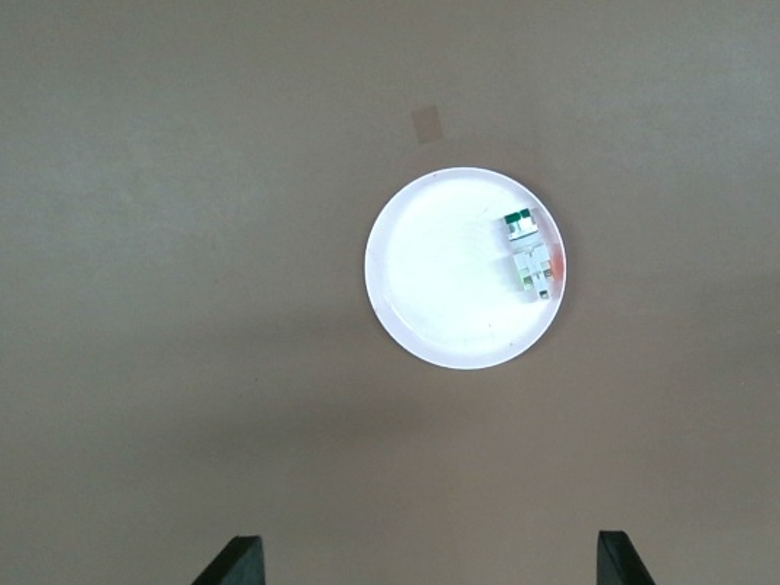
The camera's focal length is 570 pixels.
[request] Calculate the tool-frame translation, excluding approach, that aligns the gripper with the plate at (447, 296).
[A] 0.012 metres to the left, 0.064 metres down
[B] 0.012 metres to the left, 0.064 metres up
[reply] [B] 0.012 metres to the left, 0.064 metres up
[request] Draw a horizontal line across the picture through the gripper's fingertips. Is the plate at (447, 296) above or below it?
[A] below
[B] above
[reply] [B] above
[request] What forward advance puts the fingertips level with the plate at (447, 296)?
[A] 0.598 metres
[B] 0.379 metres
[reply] [B] 0.379 metres
